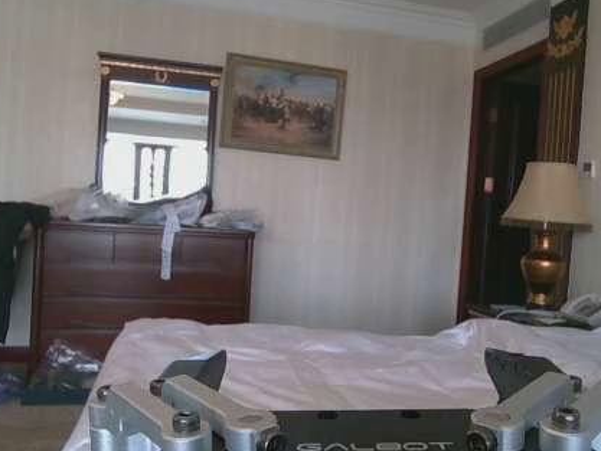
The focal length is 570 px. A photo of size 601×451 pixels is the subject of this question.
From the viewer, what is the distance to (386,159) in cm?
396.6

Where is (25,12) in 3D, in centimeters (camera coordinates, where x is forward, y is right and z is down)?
(345.1, -163.2, -126.9)

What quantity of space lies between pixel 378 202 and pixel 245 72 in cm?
124.8

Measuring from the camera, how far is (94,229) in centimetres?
311.8

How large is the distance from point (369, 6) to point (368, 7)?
0.051 ft

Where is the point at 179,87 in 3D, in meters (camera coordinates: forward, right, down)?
(3.612, -0.754, -0.868)

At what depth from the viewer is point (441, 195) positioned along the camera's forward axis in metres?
4.061

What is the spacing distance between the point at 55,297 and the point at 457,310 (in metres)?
2.650

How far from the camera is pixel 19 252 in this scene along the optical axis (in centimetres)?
308.6

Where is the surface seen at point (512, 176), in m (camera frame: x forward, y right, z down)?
(3.898, 1.480, -0.341)

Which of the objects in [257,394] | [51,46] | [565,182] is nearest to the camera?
[257,394]

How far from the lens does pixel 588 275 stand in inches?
109.51

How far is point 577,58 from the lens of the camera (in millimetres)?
2935

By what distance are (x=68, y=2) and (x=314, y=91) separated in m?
1.602

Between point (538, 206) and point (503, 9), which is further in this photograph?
point (503, 9)

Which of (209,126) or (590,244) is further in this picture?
(209,126)

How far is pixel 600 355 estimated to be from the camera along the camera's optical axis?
1.523m

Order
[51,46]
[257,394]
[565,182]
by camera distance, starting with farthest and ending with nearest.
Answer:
1. [51,46]
2. [565,182]
3. [257,394]

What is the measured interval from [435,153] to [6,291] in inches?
111.06

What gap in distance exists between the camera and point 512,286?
152.64 inches

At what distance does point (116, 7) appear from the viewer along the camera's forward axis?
3.560m

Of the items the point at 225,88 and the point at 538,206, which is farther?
the point at 225,88

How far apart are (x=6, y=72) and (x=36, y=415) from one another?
2.018 metres
